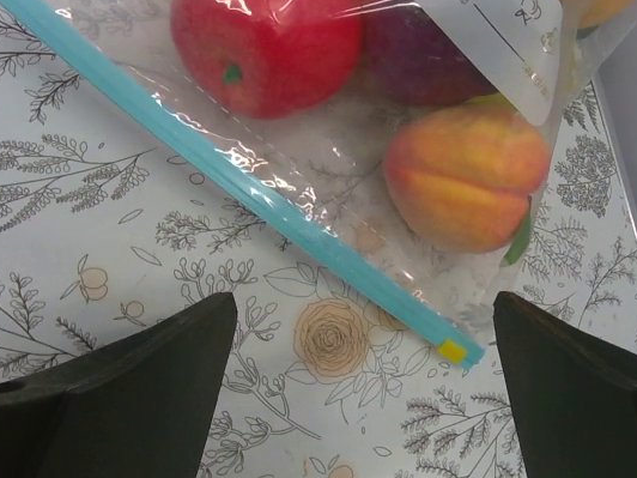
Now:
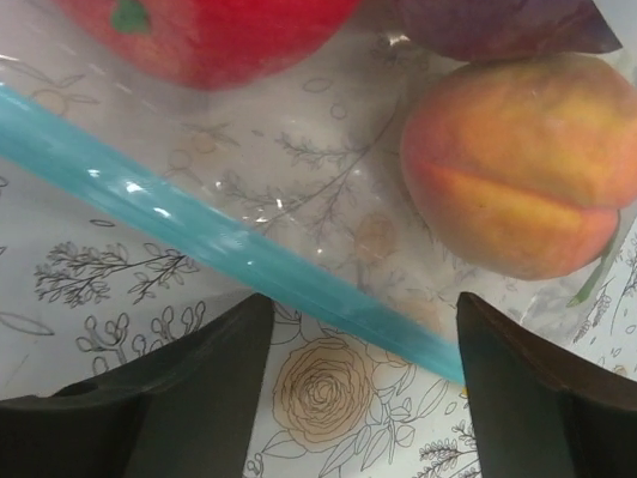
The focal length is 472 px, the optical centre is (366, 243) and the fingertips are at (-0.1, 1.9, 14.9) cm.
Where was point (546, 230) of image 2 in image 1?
[472, 205]
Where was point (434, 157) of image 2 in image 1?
[399, 162]
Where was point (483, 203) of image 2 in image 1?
[429, 187]
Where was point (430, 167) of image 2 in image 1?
[397, 169]
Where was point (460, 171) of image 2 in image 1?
[415, 169]
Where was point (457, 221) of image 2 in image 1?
[417, 204]
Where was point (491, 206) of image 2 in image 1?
[435, 189]
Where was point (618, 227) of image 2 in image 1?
[529, 209]
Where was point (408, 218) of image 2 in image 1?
[396, 224]
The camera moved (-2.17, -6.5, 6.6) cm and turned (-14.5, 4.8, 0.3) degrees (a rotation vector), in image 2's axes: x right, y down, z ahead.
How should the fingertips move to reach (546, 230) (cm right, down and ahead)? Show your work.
Match in image 1: (472, 205)
Lens distortion: small
With the camera's turn undone = (472, 205) rotated by (14.5, -4.8, -0.3) degrees = (435, 81)
Disparity in y = 81 - 230 = -149 px
Pixels from centre = 81 - 243 = -162 px
Depth = (focal length · move down - pixels from centre · move ahead) / disparity = (472 · (-6.5) - (-162) · 6.6) / (-149) = (-3068 - (-1069.2)) / (-149) = -1998.8 / (-149) = 13.4 cm
Right of the camera = (x - centre x) · depth / focal length = (546 - 366) · 13.4 / 472 = 5.1 cm
Down from the camera = (y - centre y) · depth / focal length = (230 - 243) · 13.4 / 472 = -0.4 cm
Offset = (right, down, depth) - fingertips = (5.1, -0.4, 13.4) - (-0.1, 1.9, 14.9) = (5.2, -2.3, -1.5) cm
Would the fingertips close on that exact spot? no
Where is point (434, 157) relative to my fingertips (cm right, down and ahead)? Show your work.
Match in image 1: (399, 162)
Lens distortion: small
With the camera's turn undone = (399, 162) rotated by (14.5, -4.8, -0.3) degrees = (359, 31)
Disparity in y = 31 - 157 = -126 px
Pixels from centre = 31 - 243 = -212 px
Depth = (focal length · move down - pixels from centre · move ahead) / disparity = (472 · (-6.5) - (-212) · 6.6) / (-126) = (-3068 - (-1399.2)) / (-126) = -1668.8 / (-126) = 13.2 cm
Right of the camera = (x - centre x) · depth / focal length = (434 - 366) · 13.2 / 472 = 1.9 cm
Down from the camera = (y - centre y) · depth / focal length = (157 - 243) · 13.2 / 472 = -2.4 cm
Offset = (right, down, depth) - fingertips = (1.9, -2.4, 13.2) - (-0.1, 1.9, 14.9) = (2.0, -4.3, -1.7) cm
Would the fingertips close on that exact spot? no
